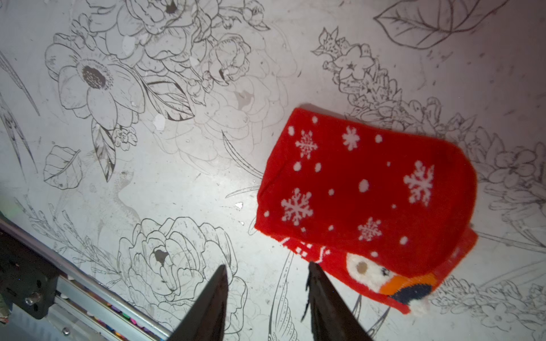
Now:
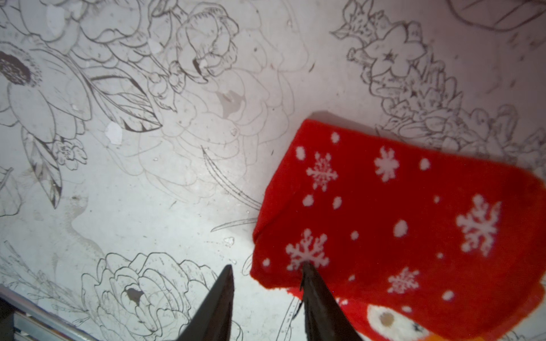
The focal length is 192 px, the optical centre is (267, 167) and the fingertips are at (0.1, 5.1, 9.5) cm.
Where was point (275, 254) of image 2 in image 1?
[273, 207]
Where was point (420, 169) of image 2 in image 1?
[375, 142]
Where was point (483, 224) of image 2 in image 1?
[422, 182]
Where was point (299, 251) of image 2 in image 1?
[291, 204]
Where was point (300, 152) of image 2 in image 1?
[291, 130]
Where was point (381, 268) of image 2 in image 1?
[352, 218]
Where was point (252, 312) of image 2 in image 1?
[256, 269]
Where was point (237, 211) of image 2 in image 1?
[246, 180]
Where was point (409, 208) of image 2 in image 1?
[369, 171]
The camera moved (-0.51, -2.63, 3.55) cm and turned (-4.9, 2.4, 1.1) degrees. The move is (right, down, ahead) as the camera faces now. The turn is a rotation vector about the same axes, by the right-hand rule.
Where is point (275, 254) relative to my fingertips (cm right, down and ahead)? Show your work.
Same point in image 1: (273, 207)
Lens distortion: small
Without the rotation = (273, 207) rotated by (4.9, -2.4, -1.1) degrees = (266, 190)
Disparity in y = 190 − 254 = -64 px
Pixels from centre = 190 − 167 = 23 px
Depth = (focal length × move down − pixels from centre × move ahead) / disparity = (192 × (-2.63) − 23 × 3.55) / (-64) = (-504.96 − 81.65) / (-64) = -586.61 / (-64) = 9.2 cm
Right of the camera ≈ 0.4 cm
Down from the camera ≈ 3.9 cm
Offset = (right, down, depth) − fingertips = (0.4, 3.9, 9.2) − (0.1, 5.1, 9.5) = (0.3, -1.2, -0.3) cm
Would closing now pinch that exact spot? maybe
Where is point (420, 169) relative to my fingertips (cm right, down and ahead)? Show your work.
Same point in image 1: (375, 142)
Lens distortion: small
Without the rotation = (375, 142) rotated by (4.9, -2.4, -1.1) degrees = (366, 124)
Disparity in x = 366 − 420 = -54 px
Pixels from centre = 366 − 267 = 99 px
Depth = (focal length × move right − pixels from centre × move ahead) / disparity = (192 × (-0.51) − 99 × 3.55) / (-54) = (-97.92 − 351.45) / (-54) = -449.37 / (-54) = 8.3 cm
Right of the camera = (x − centre x) × depth / focal length = (420 − 267) × 8.3 / 192 = 6.6 cm
Down from the camera = (y − centre y) × depth / focal length = (169 − 167) × 8.3 / 192 = 0.1 cm
Offset = (right, down, depth) − fingertips = (6.6, 0.1, 8.3) − (0.1, 5.1, 9.5) = (6.5, -5.0, -1.2) cm
Would closing now pinch that exact spot? no
